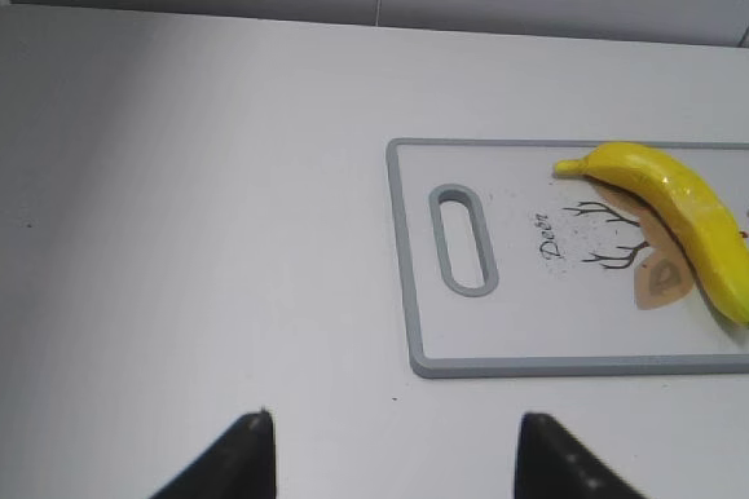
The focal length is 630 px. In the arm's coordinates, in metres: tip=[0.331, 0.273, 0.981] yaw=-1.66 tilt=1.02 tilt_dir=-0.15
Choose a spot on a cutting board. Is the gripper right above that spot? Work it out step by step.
Cutting board: pixel (414, 259)
Where the gripper would land: below the picture
Error right in the picture ≈ 0.039 m
Error up in the picture ≈ 0.244 m
Picture right, in the arm's axes = (cos(yaw), sin(yaw)) = (cos(-1.66), sin(-1.66)) = (-0.089, -0.996)
Picture up, in the arm's axes = (-sin(yaw), cos(yaw)) = (0.996, -0.089)
Move = error right × picture right + error up × picture up = 0.039 × (-0.089, -0.996) + 0.244 × (0.996, -0.089) = (0.240, -0.061) m
New position = tip + move = (0.331, 0.273) + (0.240, -0.061) = (0.571, 0.212) m
Distance to move = √(0.240² + (-0.061)²) = 0.248 m
Lined up (within 0.02 m)? 0.248 ≥ 0.02, so no
